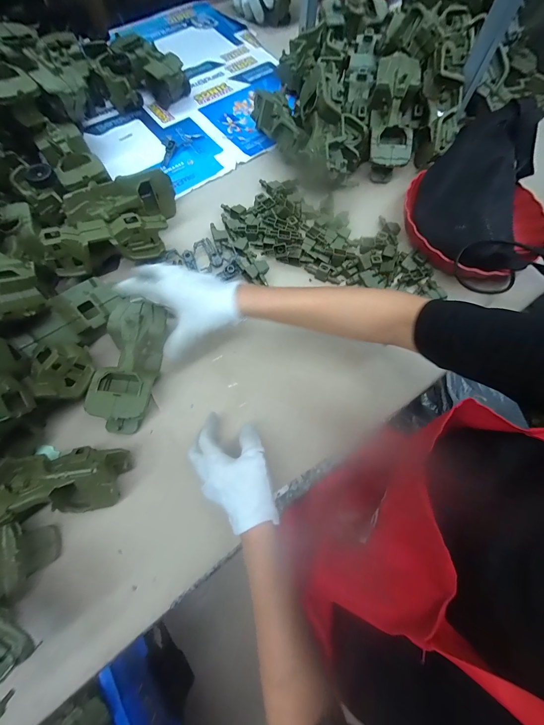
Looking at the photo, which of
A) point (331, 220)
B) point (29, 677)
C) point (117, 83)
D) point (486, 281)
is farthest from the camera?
point (117, 83)

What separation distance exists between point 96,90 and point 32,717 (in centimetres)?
104.2

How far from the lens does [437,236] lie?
48.6 cm

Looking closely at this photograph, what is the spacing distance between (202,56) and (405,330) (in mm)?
917

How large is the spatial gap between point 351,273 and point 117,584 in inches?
21.78

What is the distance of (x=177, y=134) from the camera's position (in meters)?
0.618

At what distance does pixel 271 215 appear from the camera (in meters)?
0.510

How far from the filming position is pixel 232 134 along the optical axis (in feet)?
2.045

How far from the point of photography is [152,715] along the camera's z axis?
546 millimetres

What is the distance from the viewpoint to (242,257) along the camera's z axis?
50.7 centimetres

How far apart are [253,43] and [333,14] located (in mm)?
202

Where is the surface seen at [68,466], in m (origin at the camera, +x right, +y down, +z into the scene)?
(-0.241, 0.123, 0.335)

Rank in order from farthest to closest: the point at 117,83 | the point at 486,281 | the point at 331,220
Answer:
1. the point at 117,83
2. the point at 331,220
3. the point at 486,281

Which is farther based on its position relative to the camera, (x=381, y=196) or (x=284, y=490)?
(x=381, y=196)

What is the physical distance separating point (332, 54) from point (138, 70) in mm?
425

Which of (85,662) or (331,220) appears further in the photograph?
(331,220)

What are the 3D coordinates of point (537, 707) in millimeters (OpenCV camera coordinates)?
(104, 135, 110)

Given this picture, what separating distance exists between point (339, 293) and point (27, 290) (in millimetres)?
374

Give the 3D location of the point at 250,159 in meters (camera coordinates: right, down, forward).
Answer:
(-0.044, -0.424, 0.591)

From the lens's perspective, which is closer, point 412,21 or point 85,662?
point 85,662

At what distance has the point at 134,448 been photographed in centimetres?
39.9

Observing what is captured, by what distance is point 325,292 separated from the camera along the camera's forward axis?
35.2 centimetres

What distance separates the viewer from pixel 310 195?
558 mm
